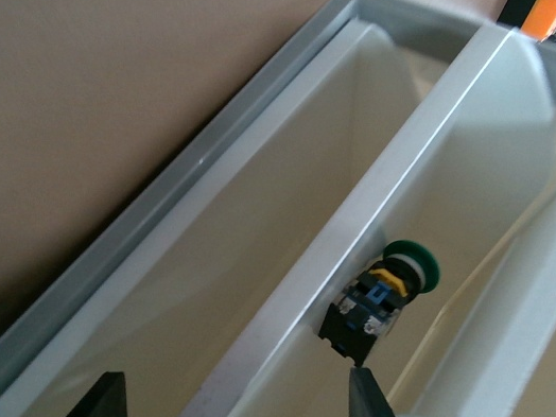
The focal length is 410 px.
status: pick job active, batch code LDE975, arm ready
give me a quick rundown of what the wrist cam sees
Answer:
Two long, pale bins sit side by side in a grey frame, with a plain brownish surface to the left. The left one looks empty from here, and the other holds a push-button switch with a black body. Dark gripper tips show at the bottom edge, and there's a bit of orange in the top right corner.
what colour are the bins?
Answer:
off-white / cream
What's the depth to the green-capped button at (385, 298)? Measure in cm. Leave out the unit.
Answer:
20.2
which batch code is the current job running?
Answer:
LDE975
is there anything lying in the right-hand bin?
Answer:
Yes, there's a push-button switch in it.
